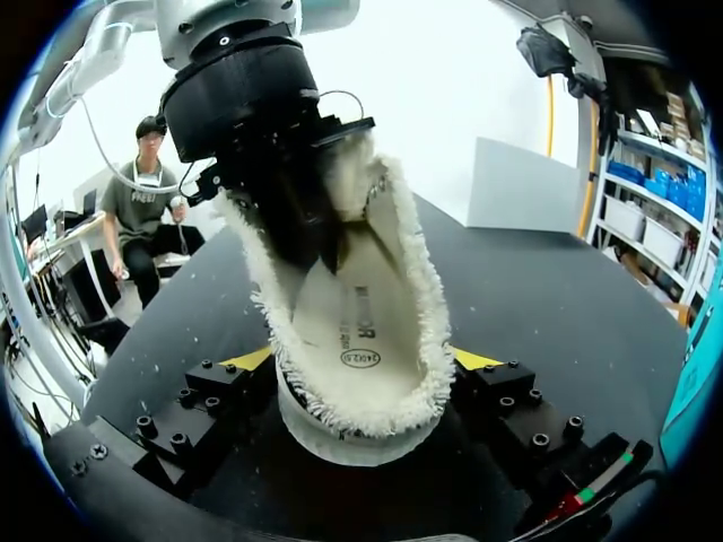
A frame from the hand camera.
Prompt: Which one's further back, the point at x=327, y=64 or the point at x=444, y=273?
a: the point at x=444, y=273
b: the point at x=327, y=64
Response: b

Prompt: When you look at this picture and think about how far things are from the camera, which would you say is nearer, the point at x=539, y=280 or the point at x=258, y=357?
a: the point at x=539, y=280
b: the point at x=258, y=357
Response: b

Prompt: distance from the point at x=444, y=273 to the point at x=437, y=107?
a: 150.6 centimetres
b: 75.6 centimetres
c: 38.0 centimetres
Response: a

